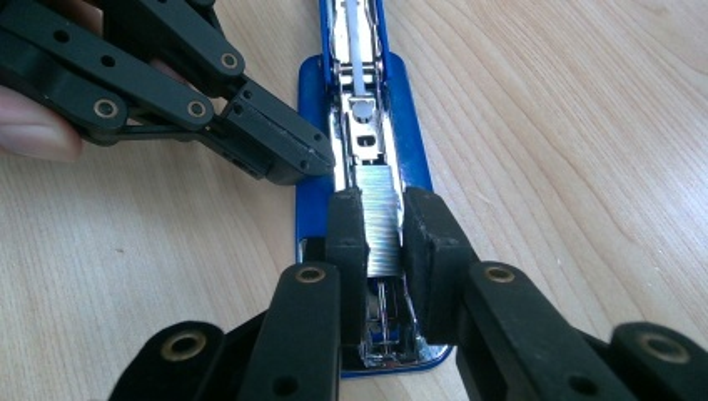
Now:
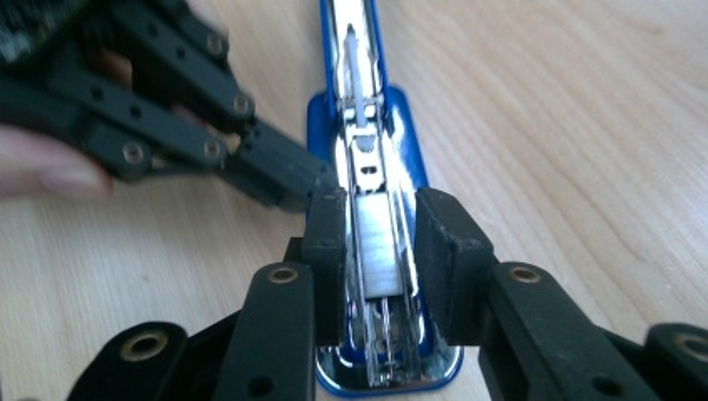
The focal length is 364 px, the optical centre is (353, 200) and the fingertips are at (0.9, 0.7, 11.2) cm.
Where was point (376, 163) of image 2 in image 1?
[373, 133]
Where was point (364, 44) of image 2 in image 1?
[364, 5]
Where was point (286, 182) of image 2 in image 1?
[277, 151]
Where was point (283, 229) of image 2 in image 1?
[271, 201]
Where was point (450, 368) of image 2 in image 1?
[442, 349]
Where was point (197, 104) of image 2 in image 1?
[179, 58]
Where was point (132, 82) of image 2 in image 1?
[103, 28]
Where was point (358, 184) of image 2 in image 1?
[354, 153]
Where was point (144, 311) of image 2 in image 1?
[118, 285]
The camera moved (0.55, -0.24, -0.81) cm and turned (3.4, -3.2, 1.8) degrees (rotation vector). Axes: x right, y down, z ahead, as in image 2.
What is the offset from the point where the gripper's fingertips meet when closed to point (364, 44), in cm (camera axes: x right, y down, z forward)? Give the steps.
Match in image 1: (364, 5)
Lens distortion: small
Without the rotation = (364, 5) rotated by (-3.4, 3.2, -1.8) degrees = (378, 31)
Shift in x = 378 - 364 = 14 px
Pixels from centre = 378 - 353 = 25 px
Depth = (focal length * move right - pixels from centre * move ahead) / shift = (364 * 0.55 - 25 * (-0.81)) / 14 = (200.2 - (-20.25)) / 14 = 220.45 / 14 = 15.7 cm
Right of the camera = (x - centre x) * depth / focal length = (364 - 353) * 15.7 / 364 = 0.5 cm
Down from the camera = (y - centre y) * depth / focal length = (44 - 200) * 15.7 / 364 = -6.7 cm
From the fingertips = (right, down, depth) - fingertips = (0.5, -6.7, 15.7) - (0.9, 0.7, 11.2) = (-0.4, -7.4, 4.5) cm
Would the fingertips close on that exact spot? no
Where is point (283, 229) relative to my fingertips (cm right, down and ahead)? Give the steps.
Match in image 1: (271, 201)
Lens distortion: small
Without the rotation = (271, 201) rotated by (-3.4, 3.2, -1.8) degrees = (292, 225)
Shift in x = 292 - 283 = 9 px, too small to triangulate
Depth: about 16.3 cm
Right of the camera = (x - centre x) * depth / focal length = (283 - 353) * 16.3 / 364 = -3.1 cm
Down from the camera = (y - centre y) * depth / focal length = (229 - 200) * 16.3 / 364 = 1.3 cm
From the fingertips = (right, down, depth) - fingertips = (-3.1, 1.3, 16.3) - (0.9, 0.7, 11.2) = (-4.0, 0.6, 5.1) cm
Would the fingertips close on that exact spot? no
